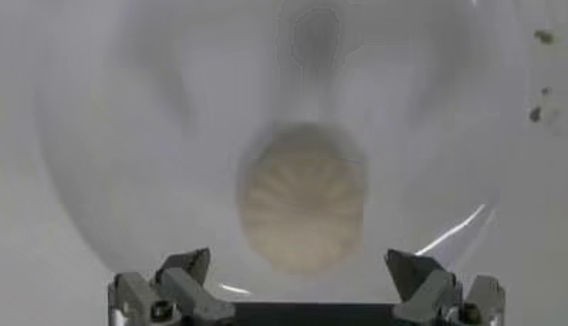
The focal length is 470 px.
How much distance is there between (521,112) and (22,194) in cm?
34.7

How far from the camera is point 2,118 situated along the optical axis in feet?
0.972

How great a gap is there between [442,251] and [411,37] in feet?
0.500

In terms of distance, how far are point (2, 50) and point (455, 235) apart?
331 mm

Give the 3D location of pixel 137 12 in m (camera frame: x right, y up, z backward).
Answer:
(-0.093, 0.096, -0.291)

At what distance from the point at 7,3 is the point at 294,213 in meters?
0.229

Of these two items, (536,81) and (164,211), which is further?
(536,81)

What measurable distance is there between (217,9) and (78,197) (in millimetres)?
148

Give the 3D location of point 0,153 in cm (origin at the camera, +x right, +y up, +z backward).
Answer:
(-18.4, 0.6, -29.8)

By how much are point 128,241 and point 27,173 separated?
8.2 centimetres

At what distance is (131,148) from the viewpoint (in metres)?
0.299

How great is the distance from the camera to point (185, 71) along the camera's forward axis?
0.301m

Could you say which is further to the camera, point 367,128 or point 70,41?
point 367,128

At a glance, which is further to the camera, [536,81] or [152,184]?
[536,81]

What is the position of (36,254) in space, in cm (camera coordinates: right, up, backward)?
(-16.5, -6.1, -30.7)

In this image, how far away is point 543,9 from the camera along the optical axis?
332mm

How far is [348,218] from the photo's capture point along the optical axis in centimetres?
31.7

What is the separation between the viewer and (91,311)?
314mm

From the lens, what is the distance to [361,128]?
32.0 cm

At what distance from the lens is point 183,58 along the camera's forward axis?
0.301 m

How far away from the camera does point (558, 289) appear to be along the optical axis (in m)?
0.355
